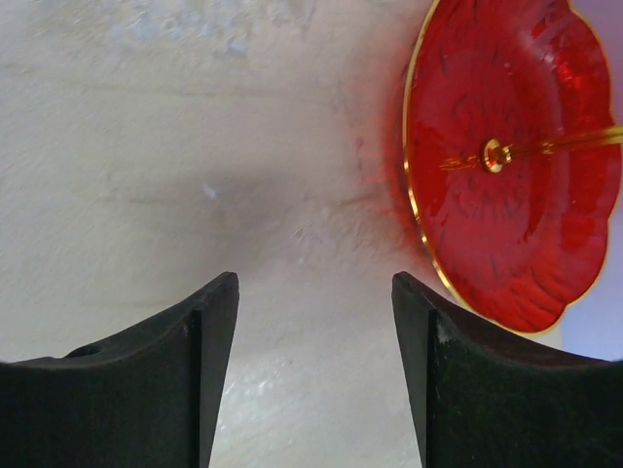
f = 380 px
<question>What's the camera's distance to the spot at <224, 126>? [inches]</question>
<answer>Approximately 7.0 in.</answer>
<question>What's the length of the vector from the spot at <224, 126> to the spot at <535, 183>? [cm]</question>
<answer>I'd say 24.8 cm.</answer>
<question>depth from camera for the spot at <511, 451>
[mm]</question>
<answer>Depth: 65 mm.</answer>
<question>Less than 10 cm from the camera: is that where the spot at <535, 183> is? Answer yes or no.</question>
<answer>no</answer>
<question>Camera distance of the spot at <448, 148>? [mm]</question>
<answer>Approximately 249 mm.</answer>
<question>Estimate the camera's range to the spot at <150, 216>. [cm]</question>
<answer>Roughly 16.3 cm.</answer>
